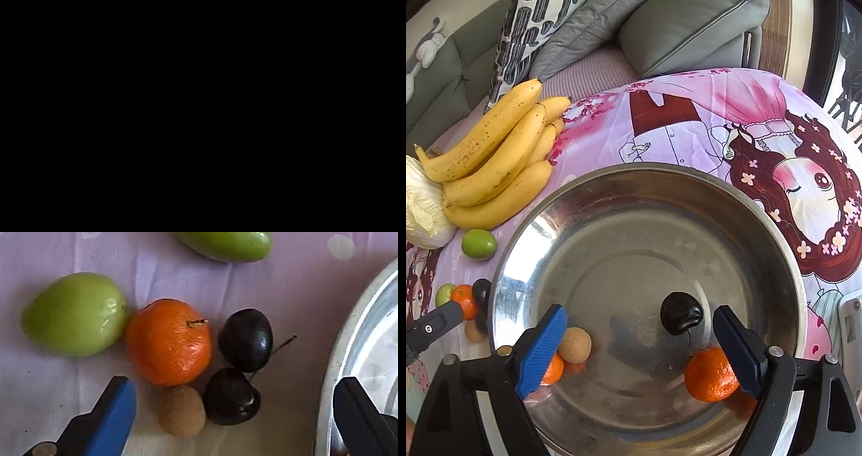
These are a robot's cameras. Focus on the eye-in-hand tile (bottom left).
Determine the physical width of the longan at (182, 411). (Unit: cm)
2.2 cm

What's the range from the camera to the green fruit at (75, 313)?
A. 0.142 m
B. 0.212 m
A

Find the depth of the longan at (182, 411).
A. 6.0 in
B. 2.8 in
A

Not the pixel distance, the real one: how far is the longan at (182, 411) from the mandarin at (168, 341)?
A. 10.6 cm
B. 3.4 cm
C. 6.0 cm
B

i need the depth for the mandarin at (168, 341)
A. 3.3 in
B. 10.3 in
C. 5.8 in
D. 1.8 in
C

